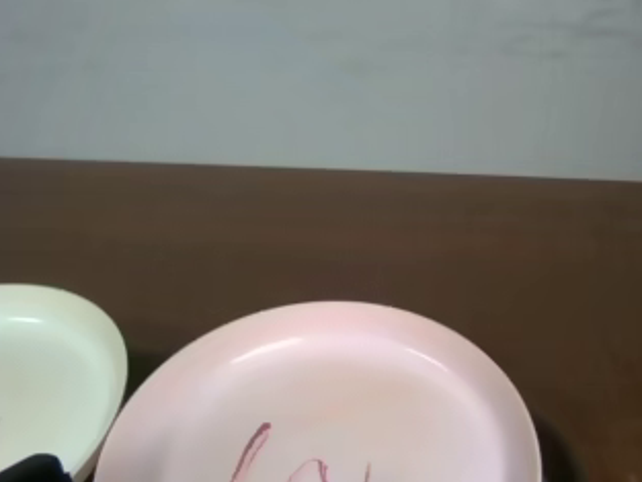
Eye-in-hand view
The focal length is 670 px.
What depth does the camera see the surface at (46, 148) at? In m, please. 0.633 metres
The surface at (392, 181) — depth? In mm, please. 579 millimetres
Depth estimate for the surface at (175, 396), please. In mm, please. 318 millimetres
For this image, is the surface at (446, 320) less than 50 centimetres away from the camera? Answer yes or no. yes
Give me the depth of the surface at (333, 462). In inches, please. 11.6 inches
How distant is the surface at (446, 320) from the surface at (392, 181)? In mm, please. 206 millimetres
